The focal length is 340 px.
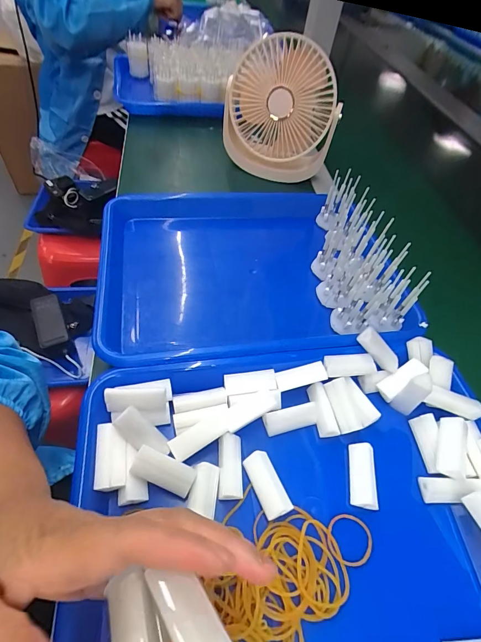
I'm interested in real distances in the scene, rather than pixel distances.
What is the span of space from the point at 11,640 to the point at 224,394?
0.624ft

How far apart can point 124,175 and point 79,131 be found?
57.2 cm

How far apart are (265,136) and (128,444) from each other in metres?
0.488

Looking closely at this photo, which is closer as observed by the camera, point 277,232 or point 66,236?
point 277,232

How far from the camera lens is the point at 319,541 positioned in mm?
240

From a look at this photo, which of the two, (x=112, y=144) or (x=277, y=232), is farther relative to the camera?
(x=112, y=144)

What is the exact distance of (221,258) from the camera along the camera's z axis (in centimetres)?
41.3

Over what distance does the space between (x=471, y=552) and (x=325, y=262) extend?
29.2cm

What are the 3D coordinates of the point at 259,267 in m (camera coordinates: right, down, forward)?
(0.022, -0.065, 0.408)

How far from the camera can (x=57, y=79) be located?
2.811 feet

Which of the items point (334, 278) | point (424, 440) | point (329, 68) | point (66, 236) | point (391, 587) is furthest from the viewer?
point (66, 236)

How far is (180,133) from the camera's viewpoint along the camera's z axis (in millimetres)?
552

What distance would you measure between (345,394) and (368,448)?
0.047 meters

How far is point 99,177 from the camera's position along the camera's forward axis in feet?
3.493

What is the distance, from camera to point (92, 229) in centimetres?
88.2

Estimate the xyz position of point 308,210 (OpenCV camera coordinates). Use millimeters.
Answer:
(95, -154, 468)

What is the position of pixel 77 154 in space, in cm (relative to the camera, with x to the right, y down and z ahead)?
(-48.7, -49.5, 100.3)

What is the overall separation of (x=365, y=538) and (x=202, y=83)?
2.309 ft

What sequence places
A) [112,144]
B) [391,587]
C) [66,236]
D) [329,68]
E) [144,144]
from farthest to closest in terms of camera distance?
[112,144] → [66,236] → [144,144] → [329,68] → [391,587]

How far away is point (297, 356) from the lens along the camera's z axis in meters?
0.310

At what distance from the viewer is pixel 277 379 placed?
0.303 metres

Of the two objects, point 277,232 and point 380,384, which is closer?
point 380,384

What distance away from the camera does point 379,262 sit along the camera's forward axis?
38.2 centimetres
